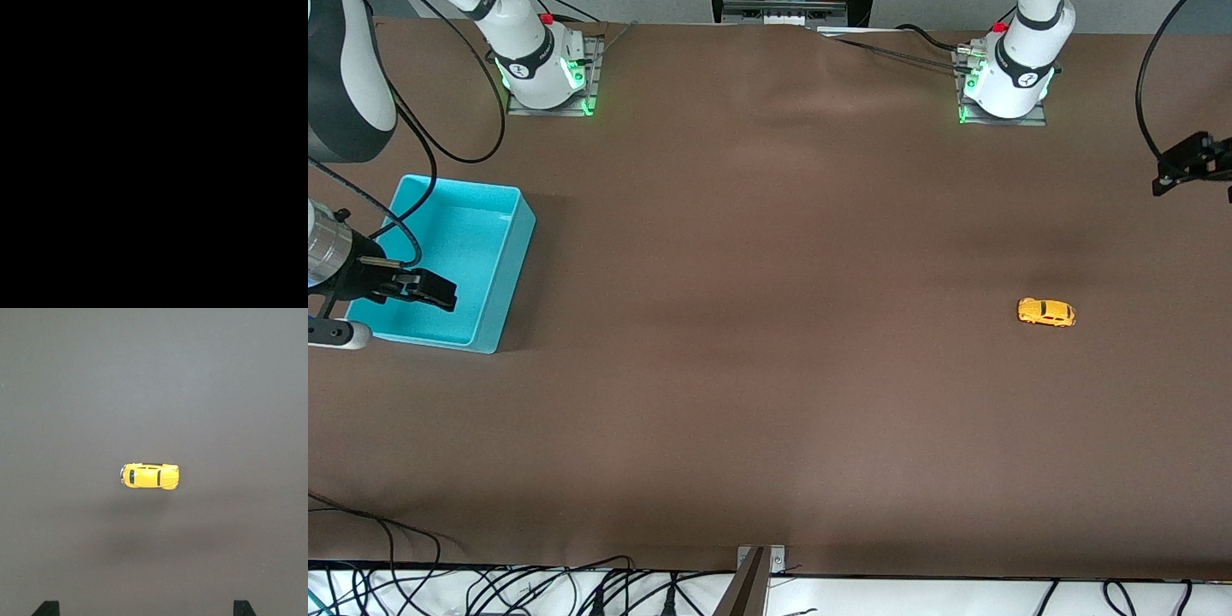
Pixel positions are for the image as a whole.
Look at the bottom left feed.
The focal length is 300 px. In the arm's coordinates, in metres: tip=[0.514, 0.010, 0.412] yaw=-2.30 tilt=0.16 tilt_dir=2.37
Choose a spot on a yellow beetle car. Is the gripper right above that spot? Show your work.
Yellow beetle car: at (150, 476)
Spot straight below the gripper: (161, 475)
Gap right in the image ≈ -0.021 m
Gap up in the image ≈ 0.000 m
Image right, in the arm's axes = (cos(yaw), sin(yaw)) = (cos(-2.30), sin(-2.30)) = (-0.666, -0.746)
Image up, in the arm's axes = (-sin(yaw), cos(yaw)) = (0.746, -0.666)
Move = gap right × image right + gap up × image up = -0.021 × (-0.666, -0.746) + 0.000 × (0.746, -0.666) = (0.014, 0.016) m
New position = tip + move = (0.514, 0.010) + (0.014, 0.016) = (0.528, 0.026) m
Distance to move = √(0.014² + 0.016²) = 0.021 m
Lined up (within 0.02 m)? 0.021 ≥ 0.02, so no
